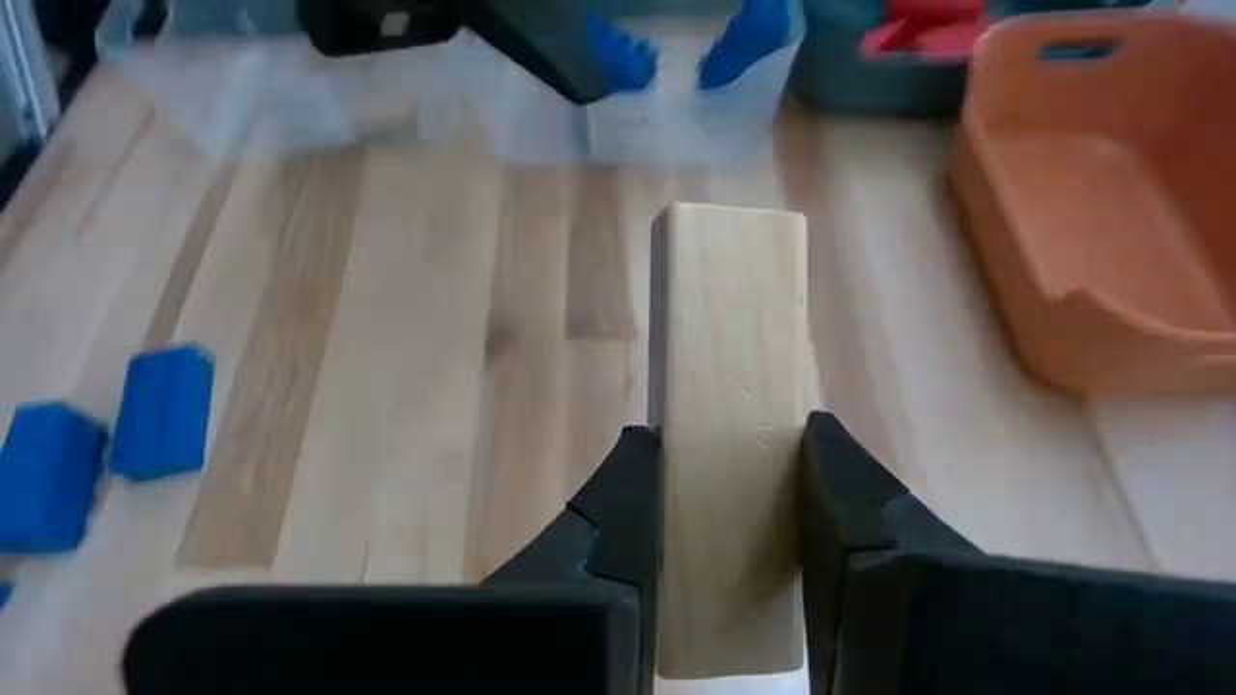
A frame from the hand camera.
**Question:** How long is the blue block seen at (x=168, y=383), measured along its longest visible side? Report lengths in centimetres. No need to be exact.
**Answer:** Best guess, 7 cm.

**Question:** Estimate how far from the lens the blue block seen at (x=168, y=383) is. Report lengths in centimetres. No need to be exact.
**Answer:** It's 31 cm away.

